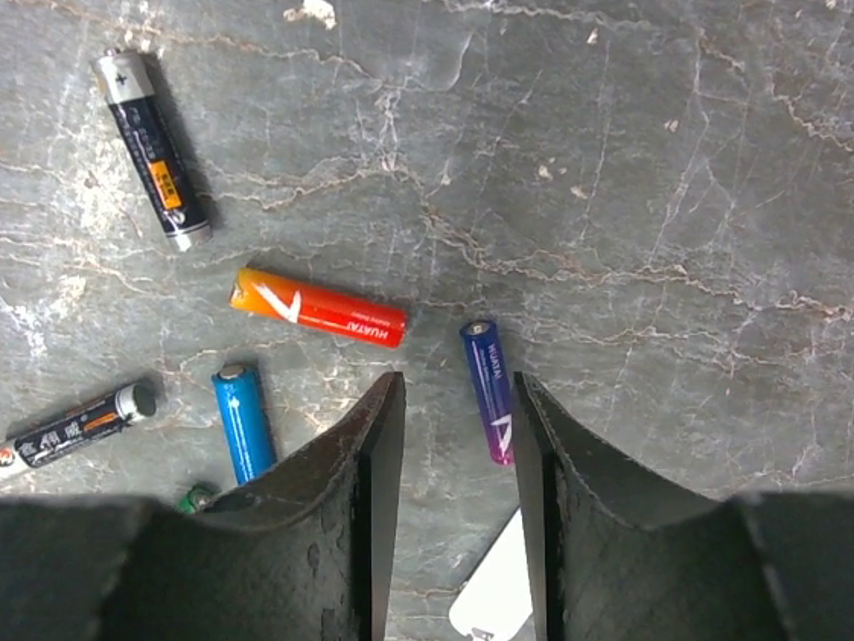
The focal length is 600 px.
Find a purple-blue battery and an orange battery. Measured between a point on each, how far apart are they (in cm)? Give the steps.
Purple-blue battery: pixel (483, 347), depth ≈ 16.0 cm
Orange battery: pixel (265, 294), depth ≈ 14.2 cm
Gap across the image ≈ 5.4 cm
Depth gap = 16.0 - 14.2 = 1.8 cm
Straight-line distance = √(gap across the image² + depth gap²) = √(5.4² + 1.8²) = 5.7 cm
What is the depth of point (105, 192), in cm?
13.7
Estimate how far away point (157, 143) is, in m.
0.127
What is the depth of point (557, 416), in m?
0.113
